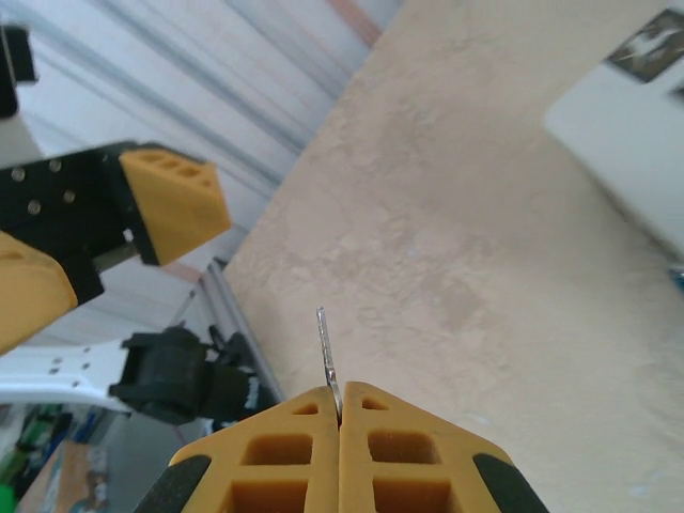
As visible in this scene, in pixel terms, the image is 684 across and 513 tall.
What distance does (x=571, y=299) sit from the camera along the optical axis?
291 millimetres

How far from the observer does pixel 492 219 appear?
0.366 m

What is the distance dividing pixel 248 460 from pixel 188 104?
65.9 centimetres

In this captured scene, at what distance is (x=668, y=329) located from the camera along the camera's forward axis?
245 mm

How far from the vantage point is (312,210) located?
58.9 centimetres

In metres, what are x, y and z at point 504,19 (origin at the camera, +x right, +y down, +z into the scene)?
(0.178, -0.260, 0.458)

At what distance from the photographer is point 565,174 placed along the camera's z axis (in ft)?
1.089

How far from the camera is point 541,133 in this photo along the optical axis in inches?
14.33

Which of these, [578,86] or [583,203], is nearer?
[578,86]

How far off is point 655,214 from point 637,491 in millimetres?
152

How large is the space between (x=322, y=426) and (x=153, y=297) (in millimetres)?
727

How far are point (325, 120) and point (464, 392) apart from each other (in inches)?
19.29

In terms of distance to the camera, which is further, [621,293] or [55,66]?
[55,66]

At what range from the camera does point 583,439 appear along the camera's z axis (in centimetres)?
25.3

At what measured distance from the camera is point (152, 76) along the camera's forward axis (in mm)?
592

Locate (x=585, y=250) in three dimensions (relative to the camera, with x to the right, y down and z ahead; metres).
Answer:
(0.173, -0.003, 0.298)

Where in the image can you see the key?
(326, 344)
